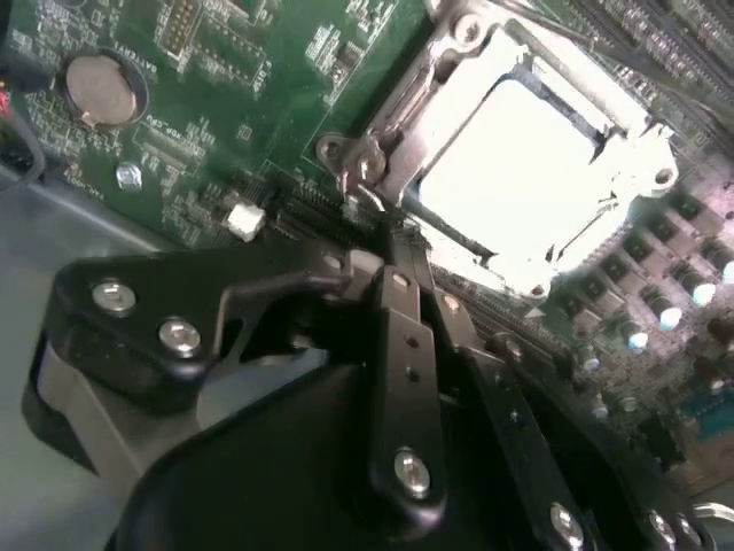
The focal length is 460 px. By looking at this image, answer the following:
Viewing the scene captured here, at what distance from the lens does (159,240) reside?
16.5 centimetres

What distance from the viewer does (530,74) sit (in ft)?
0.42

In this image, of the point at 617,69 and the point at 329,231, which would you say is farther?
the point at 329,231

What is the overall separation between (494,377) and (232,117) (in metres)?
0.11

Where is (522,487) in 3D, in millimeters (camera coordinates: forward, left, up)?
(69, -24, -33)

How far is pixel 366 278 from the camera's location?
0.12 metres

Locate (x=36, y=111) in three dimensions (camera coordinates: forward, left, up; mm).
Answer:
(143, 105, 51)

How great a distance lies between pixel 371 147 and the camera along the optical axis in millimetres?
141

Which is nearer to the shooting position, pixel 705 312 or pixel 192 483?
pixel 192 483

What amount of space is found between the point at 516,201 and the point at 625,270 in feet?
0.18

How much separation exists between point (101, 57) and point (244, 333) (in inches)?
3.79

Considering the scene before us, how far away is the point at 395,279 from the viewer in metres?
0.12

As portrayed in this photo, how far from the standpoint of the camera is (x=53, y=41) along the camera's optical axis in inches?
5.20

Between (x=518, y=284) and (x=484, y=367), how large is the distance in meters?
0.08

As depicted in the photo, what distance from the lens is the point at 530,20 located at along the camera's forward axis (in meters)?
0.12

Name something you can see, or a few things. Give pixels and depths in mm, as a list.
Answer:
- thin lever (376, 202): 153 mm
- chip (539, 172): 142 mm
- metal frame cover (457, 94): 131 mm

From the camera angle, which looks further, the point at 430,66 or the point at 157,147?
the point at 157,147

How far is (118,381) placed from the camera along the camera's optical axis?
0.07 meters
